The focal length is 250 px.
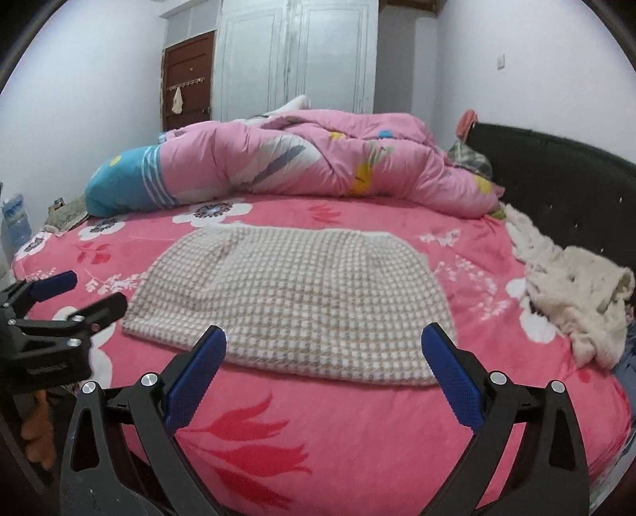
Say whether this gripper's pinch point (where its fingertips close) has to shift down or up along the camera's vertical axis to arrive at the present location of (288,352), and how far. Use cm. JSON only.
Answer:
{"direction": "down", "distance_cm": 6.0}

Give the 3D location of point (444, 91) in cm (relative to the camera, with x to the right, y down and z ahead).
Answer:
(118.9, -169.3, 177.9)

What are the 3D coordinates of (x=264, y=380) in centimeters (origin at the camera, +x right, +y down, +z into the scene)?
(-6.6, 12.9, 24.0)

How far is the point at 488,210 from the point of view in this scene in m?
0.705

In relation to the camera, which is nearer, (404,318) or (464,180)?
(404,318)

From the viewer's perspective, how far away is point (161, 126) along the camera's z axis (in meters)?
2.183

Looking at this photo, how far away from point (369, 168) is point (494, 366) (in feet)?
2.137

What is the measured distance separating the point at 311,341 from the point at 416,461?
17.1cm

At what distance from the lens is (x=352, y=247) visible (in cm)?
40.4

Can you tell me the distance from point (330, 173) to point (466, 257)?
18.39 inches

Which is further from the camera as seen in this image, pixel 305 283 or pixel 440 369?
pixel 305 283

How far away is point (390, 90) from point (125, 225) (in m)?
2.774

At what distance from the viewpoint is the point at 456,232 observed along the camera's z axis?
60.3cm

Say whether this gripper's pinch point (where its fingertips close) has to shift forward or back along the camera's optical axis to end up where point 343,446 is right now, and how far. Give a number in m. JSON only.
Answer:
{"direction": "forward", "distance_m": 0.050}

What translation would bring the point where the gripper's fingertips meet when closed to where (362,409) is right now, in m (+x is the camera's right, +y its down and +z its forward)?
(0.037, 0.114, 0.087)

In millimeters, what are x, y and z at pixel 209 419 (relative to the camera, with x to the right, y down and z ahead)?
(-116, 158, 188)

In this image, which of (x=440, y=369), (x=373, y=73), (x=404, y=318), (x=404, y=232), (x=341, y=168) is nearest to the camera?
(x=440, y=369)

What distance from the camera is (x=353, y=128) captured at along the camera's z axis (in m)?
0.815

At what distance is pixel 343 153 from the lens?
0.717m

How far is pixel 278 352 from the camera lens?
0.816ft

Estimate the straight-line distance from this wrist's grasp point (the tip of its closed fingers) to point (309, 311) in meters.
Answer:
0.160

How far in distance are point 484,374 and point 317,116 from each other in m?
0.986

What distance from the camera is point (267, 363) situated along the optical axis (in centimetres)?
24.5

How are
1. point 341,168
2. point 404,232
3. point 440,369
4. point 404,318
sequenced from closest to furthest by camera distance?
point 440,369, point 404,318, point 404,232, point 341,168

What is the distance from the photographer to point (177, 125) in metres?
2.189

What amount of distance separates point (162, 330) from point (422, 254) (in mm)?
472
